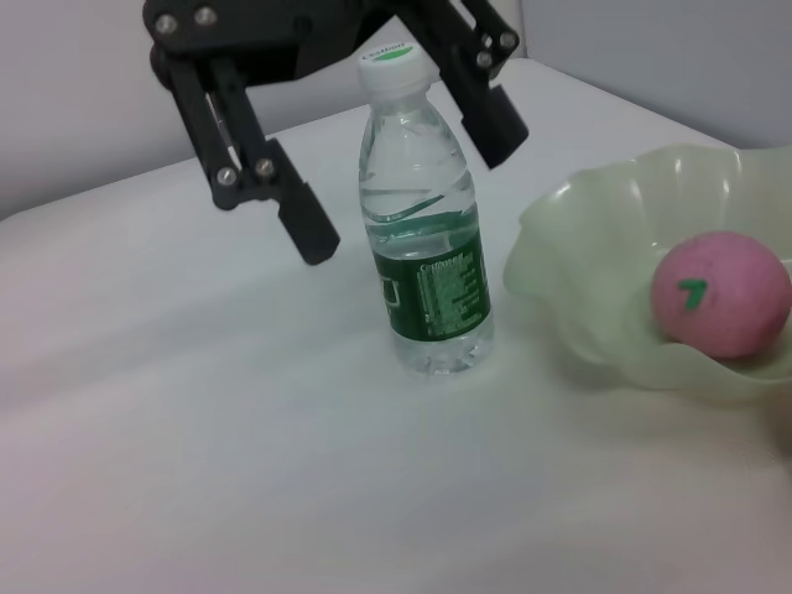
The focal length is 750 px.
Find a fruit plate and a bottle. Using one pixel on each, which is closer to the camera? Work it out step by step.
Fruit plate: pixel (620, 266), depth ~ 46.5 cm
Bottle: pixel (427, 224), depth ~ 37.2 cm
Depths: 37.2 < 46.5
Closer to the camera: bottle
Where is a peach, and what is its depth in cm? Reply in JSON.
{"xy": [723, 293], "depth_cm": 36.4}
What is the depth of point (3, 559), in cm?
37.5
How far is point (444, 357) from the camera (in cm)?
41.5
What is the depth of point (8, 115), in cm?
74.2
